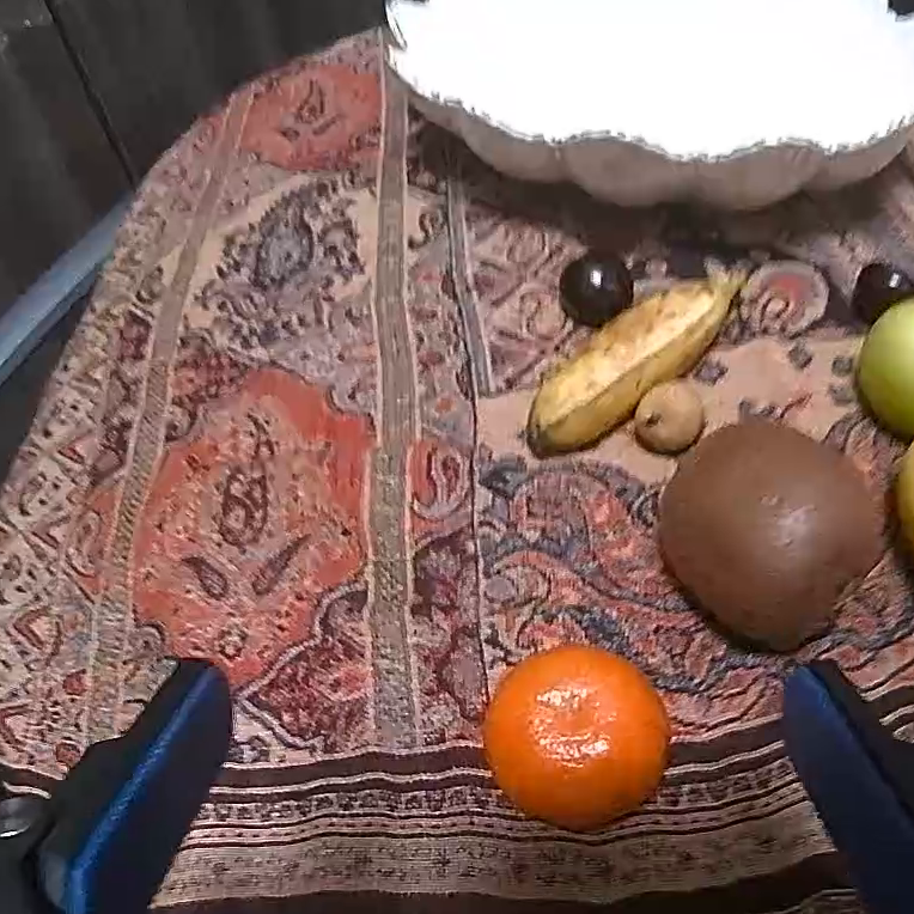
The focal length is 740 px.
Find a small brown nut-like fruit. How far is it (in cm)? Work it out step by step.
Position in the image: (669, 414)
Edge pixels: (668, 382), (668, 456)
Size in the image = 456 − 382 = 74 px
Real size ≈ 2.4 cm
Distance from the camera = focal length × real size ÷ size in the image = 740 × 2.4 ÷ 74 = 24.0 cm
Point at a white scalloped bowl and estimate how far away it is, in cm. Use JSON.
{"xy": [666, 59], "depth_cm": 38.2}
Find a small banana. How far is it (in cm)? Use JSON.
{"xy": [637, 364], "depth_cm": 24.0}
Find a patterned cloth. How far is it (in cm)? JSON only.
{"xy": [278, 489], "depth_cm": 24.9}
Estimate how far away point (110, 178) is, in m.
0.452
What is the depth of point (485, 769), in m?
0.189
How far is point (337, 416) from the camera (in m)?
0.265
